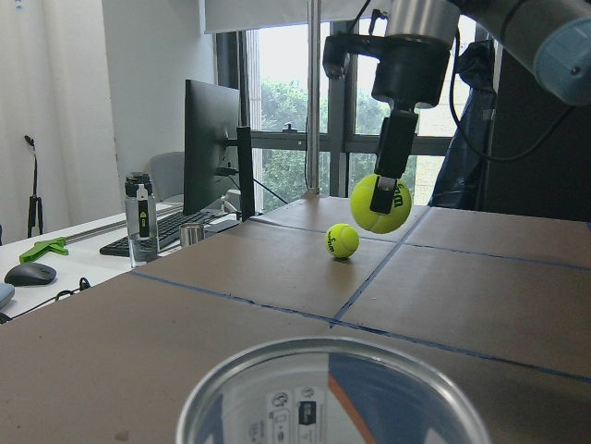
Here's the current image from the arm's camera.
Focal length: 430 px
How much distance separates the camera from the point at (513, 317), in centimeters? About 61.1 centimeters
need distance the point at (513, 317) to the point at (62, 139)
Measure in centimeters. About 241.9 centimeters
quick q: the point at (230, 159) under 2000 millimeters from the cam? Yes
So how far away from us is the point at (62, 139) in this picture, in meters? About 2.339 meters
